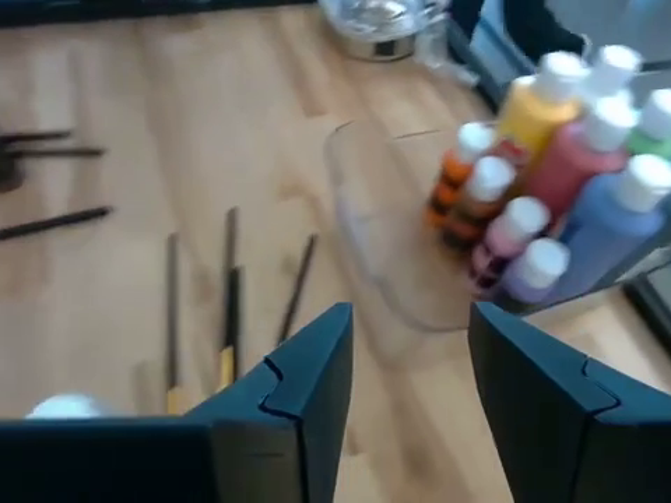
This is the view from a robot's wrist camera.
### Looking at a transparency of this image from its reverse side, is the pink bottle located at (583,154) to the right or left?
left

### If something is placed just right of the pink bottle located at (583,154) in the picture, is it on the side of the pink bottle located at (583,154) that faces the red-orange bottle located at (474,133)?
no

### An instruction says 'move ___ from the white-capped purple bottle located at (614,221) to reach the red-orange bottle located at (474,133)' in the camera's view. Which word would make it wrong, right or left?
right

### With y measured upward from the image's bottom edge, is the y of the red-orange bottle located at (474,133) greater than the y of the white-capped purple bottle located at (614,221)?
yes

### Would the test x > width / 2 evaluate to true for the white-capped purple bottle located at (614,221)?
yes

